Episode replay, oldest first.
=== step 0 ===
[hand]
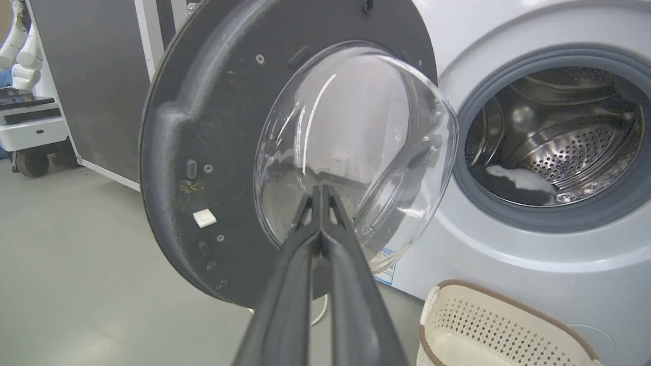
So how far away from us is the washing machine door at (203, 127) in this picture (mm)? 203 mm or so.
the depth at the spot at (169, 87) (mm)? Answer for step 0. Its depth is about 191 mm.
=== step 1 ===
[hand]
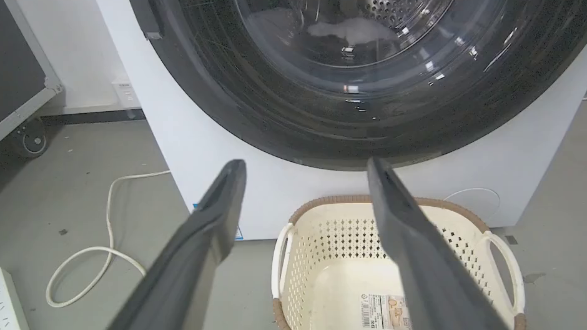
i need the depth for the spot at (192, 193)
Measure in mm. 534 mm or so.
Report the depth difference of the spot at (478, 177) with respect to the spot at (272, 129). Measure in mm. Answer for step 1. About 84 mm further away.
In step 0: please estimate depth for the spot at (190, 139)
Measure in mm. Approximately 200 mm.
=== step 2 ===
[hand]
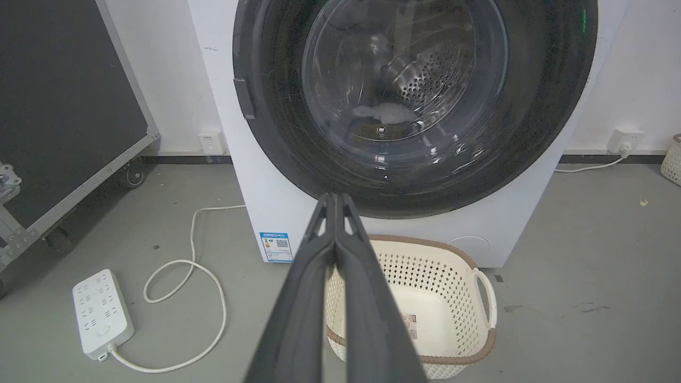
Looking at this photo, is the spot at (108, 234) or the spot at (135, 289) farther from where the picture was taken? The spot at (108, 234) is the more distant one.
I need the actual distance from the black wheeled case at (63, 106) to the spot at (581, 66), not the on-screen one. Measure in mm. About 1205 mm, straight-line.
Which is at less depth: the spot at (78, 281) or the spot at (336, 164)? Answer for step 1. That would be the spot at (336, 164).
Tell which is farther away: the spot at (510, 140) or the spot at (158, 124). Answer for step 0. The spot at (510, 140) lies farther out.
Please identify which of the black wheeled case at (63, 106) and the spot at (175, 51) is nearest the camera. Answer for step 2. That would be the black wheeled case at (63, 106).
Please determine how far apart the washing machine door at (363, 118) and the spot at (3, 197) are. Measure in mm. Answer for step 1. Estimated: 1051 mm.
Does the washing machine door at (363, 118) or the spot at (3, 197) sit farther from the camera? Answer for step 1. The more distant is the spot at (3, 197).
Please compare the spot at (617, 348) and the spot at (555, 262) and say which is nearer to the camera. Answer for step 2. The spot at (617, 348).
